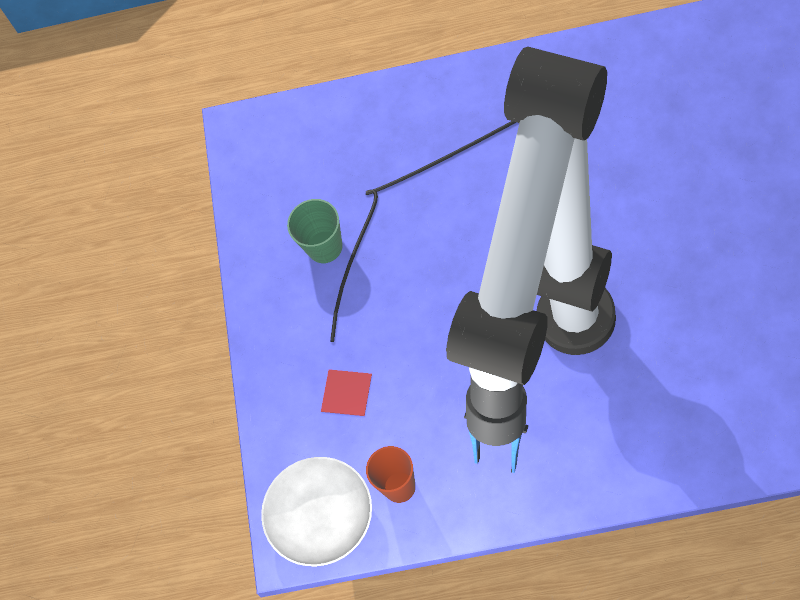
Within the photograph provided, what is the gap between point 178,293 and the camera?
3511 millimetres

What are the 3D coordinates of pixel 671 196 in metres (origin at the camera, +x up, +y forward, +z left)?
(0.166, 2.648, -0.437)

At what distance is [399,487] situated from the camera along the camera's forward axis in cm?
243.0

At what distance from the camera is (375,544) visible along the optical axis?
2.50 meters

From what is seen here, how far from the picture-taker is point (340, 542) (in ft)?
8.21

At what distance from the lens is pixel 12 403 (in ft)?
11.39

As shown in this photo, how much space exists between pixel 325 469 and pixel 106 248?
1.23 metres

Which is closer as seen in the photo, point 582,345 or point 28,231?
point 582,345

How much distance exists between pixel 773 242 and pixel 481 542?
66.0cm

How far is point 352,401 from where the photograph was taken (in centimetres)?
259.6

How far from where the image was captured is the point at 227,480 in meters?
3.33

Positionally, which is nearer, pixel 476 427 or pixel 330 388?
pixel 476 427

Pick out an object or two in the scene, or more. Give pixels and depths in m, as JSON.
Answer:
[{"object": "tile", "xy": [346, 392], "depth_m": 2.604}, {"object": "bowl", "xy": [316, 511], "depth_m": 2.532}]

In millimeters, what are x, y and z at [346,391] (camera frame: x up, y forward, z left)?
(-145, 2604, 85)

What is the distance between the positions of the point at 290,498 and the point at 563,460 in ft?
1.39

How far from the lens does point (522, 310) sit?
204.4cm

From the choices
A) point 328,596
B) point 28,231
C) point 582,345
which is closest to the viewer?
point 582,345

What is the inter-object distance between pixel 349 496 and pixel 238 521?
2.659ft
